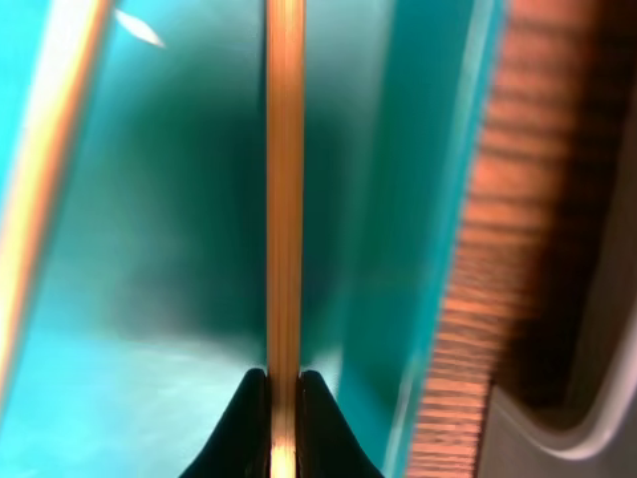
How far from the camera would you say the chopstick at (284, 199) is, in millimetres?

Approximately 93 millimetres

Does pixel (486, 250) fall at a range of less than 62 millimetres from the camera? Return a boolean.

False

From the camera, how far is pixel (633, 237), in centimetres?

Approximately 9.9 centimetres

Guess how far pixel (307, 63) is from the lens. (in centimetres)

Approximately 8.6 centimetres

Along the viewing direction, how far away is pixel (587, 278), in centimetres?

Approximately 10.7 centimetres

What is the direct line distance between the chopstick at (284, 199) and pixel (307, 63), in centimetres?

Approximately 2.8 centimetres

